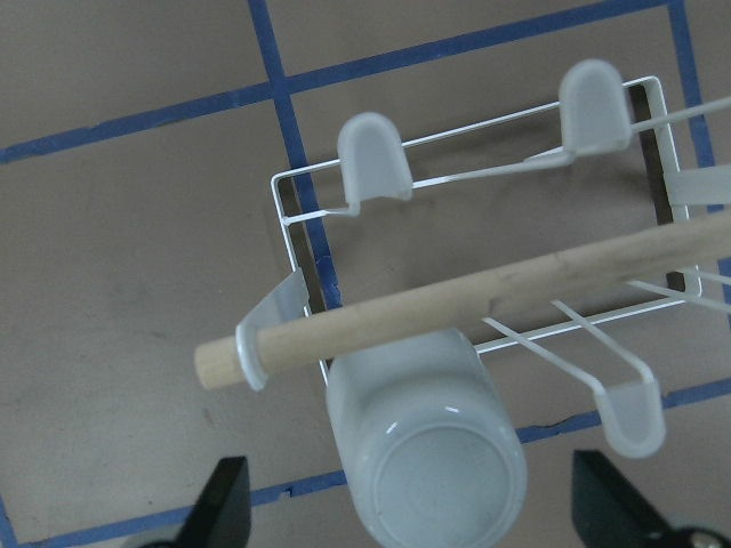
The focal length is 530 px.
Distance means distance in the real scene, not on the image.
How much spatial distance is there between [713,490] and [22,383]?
437 mm

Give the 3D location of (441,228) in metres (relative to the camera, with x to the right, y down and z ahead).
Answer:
(0.044, -0.027, 0.316)

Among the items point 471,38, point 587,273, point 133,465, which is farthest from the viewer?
point 133,465

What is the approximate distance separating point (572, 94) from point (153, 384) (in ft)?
0.925

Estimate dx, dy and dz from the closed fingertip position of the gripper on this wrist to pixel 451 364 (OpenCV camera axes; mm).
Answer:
(17, -26, 22)

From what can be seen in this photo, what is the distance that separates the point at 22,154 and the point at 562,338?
1.113ft

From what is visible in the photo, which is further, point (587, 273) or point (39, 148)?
point (39, 148)

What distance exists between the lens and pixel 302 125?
30.9 cm

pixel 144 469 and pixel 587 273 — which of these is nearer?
pixel 587 273

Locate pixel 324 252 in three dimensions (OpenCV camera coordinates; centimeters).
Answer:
(-2.6, -1.3, 31.6)

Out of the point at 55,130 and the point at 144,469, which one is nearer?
the point at 55,130

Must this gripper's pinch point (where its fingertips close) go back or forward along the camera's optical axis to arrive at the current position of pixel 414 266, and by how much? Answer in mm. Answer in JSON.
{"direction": "forward", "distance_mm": 158}

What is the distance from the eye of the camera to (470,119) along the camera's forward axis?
1.013ft

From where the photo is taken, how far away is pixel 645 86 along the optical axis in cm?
30.5

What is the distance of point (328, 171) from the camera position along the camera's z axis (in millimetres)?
311

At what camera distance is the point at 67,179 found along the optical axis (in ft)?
1.021

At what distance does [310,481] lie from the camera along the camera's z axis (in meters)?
0.332

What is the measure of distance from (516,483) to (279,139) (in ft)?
0.740

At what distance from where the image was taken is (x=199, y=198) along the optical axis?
313 millimetres

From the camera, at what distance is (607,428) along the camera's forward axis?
0.169 meters

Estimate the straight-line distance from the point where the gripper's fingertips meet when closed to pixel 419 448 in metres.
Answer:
0.008

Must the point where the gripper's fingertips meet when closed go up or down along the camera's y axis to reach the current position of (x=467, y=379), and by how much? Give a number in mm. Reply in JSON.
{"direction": "up", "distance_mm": 22}

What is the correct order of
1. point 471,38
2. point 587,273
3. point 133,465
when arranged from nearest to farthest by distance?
point 587,273
point 471,38
point 133,465

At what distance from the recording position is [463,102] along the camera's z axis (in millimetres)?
308

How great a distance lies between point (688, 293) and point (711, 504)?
138 mm

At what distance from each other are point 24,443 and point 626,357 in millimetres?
375

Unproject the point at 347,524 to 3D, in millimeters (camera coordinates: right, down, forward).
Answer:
(-13, 159, 336)
